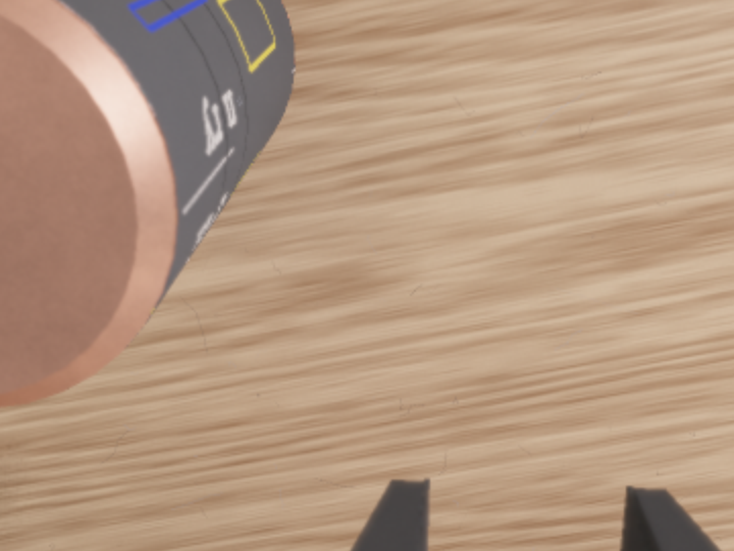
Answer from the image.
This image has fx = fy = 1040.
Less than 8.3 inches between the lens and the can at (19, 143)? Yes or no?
Yes

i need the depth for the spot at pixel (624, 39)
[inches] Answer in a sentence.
From the viewpoint of this photo, the spot at pixel (624, 39) is 9.7 inches away.

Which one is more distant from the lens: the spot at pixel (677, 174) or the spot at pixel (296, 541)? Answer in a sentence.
In terms of distance to the camera, between the spot at pixel (677, 174) and the spot at pixel (296, 541) the larger belongs to the spot at pixel (296, 541).

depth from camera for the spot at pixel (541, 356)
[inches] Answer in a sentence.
Seen from the camera, the spot at pixel (541, 356) lies at a depth of 11.0 inches.

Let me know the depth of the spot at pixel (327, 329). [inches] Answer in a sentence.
From the look of it, the spot at pixel (327, 329) is 11.1 inches from the camera.

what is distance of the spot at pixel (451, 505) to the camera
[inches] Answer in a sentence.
Looking through the camera, the spot at pixel (451, 505) is about 11.8 inches away.

